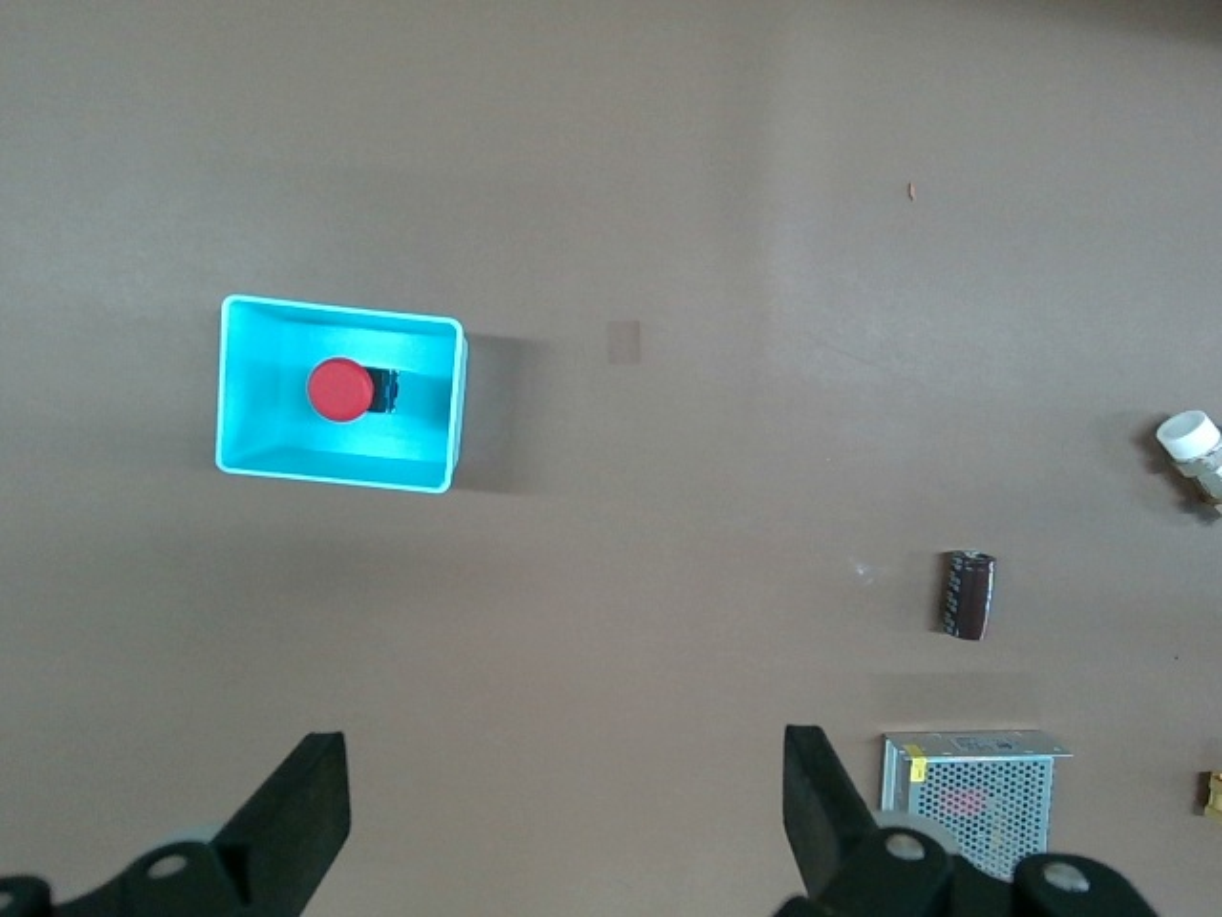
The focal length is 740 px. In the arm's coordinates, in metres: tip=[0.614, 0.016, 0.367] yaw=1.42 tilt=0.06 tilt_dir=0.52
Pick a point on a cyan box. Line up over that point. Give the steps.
Cyan box: pixel (344, 314)
Where the gripper would land: (582, 481)
Gap right in the picture ≈ -0.146 m
Gap up in the picture ≈ 0.119 m
Picture right, in the arm's axes = (cos(yaw), sin(yaw)) = (cos(1.42), sin(1.42)) = (0.150, 0.989)
Picture up, in the arm's axes = (-sin(yaw), cos(yaw)) = (-0.989, 0.150)
Move = gap right · picture right + gap up · picture up = -0.146 · (0.150, 0.989) + 0.119 · (-0.989, 0.150) = (-0.140, -0.127) m
Goal = tip + move = (0.614, 0.016) + (-0.140, -0.127) = (0.474, -0.111) m
Distance to move = √((-0.140)² + (-0.127)²) = 0.189 m
Already lined up (within 0.02 m)? 0.189 ≥ 0.02, so no
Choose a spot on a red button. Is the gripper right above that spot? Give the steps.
Red button: pixel (338, 388)
Where the gripper would land: (582, 481)
Gap right in the picture ≈ -0.145 m
Gap up in the picture ≈ 0.073 m
Picture right, in the arm's axes = (cos(yaw), sin(yaw)) = (cos(1.42), sin(1.42)) = (0.150, 0.989)
Picture up, in the arm's axes = (-sin(yaw), cos(yaw)) = (-0.989, 0.150)
Move = gap right · picture right + gap up · picture up = -0.145 · (0.150, 0.989) + 0.073 · (-0.989, 0.150) = (-0.094, -0.132) m
Goal = tip + move = (0.614, 0.016) + (-0.094, -0.132) = (0.520, -0.116) m
Distance to move = √((-0.094)² + (-0.132)²) = 0.162 m
Lined up (within 0.02 m)? 0.162 ≥ 0.02, so no
